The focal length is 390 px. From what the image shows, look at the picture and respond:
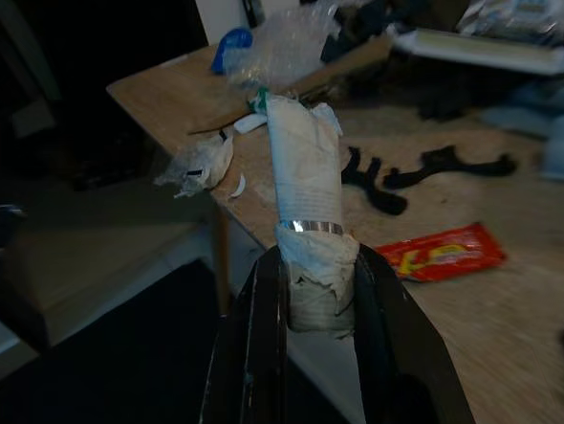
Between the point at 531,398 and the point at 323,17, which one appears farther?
the point at 323,17

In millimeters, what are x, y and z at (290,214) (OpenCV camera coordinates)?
(2, 1, 100)

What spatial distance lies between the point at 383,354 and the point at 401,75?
0.40 metres

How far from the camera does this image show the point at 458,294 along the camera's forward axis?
230 mm

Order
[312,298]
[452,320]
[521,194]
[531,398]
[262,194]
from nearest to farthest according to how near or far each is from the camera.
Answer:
[312,298] → [531,398] → [452,320] → [521,194] → [262,194]

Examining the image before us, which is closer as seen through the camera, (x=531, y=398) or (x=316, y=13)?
(x=531, y=398)

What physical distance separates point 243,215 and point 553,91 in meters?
0.28

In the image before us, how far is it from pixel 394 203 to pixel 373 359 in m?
0.23

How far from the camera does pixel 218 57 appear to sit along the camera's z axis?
63.7cm

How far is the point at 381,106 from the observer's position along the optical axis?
0.43 metres

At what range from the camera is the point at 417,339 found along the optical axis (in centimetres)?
7.5

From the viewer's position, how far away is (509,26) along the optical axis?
0.40 m

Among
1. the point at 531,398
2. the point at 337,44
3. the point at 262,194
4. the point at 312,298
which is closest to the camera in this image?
the point at 312,298

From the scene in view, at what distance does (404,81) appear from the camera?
43.6 centimetres

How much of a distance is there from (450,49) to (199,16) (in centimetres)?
87.1

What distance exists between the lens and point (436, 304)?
0.746 ft

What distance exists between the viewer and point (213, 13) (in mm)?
1065

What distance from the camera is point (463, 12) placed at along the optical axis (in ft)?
1.42

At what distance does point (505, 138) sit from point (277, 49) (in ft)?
0.98

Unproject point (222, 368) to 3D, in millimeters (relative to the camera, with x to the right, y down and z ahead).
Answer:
(-11, 28, 71)

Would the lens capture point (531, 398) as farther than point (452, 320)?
No

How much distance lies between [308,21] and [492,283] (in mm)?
414

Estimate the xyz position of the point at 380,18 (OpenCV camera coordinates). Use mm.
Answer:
(109, -213, 424)
